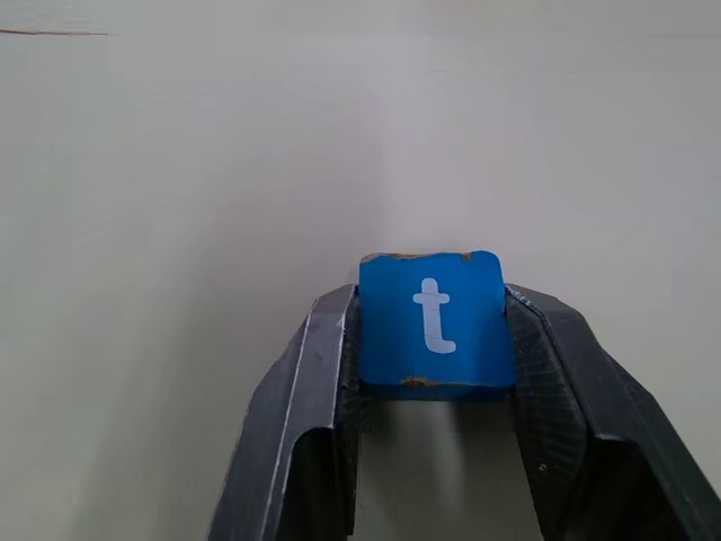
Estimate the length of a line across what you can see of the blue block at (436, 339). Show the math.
Real size ~ 3.1 cm
Edge pixels: (434, 255), (438, 399)
Size in the image = sqrt((438 - 434)**2 + (399 - 255)**2) = 144 px
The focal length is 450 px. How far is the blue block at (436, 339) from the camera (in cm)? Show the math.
Depth = focal length * real size / size in the image = 450 * 3.1 / 144 = 9.7 cm
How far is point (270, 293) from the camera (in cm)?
11.3
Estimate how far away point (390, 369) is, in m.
0.088
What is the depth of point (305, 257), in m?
0.118
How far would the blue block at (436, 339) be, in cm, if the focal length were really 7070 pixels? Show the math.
Depth = focal length * real size / size in the image = 7070 * 3.1 / 144 = 152.2 cm
